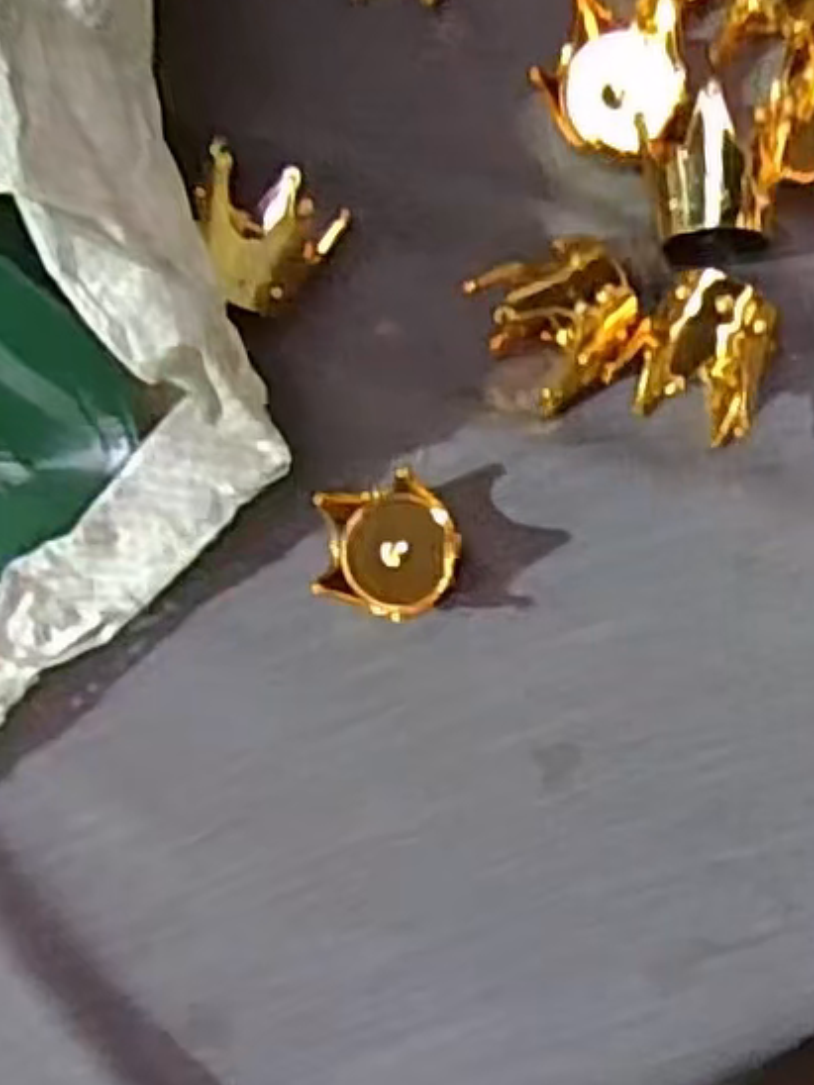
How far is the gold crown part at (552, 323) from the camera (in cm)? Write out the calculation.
Edges: (492, 355), (638, 283)
Real span ≈ 3.1 cm
Span in pixels = sqrt((638 - 492)^2 + (355 - 283)^2) = 163 px
Focal length ≈ 1250 px
Distance from the camera = focal length * real span / span in pixels = 1250 * 3.1 / 163 = 23.8 cm
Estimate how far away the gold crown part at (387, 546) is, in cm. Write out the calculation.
Edges: (400, 471), (400, 622)
Real span ≈ 3.0 cm
Span in pixels = 622 - 471 = 151 px
Distance from the camera = focal length * real span / span in pixels = 1250 * 3.0 / 151 = 24.8 cm
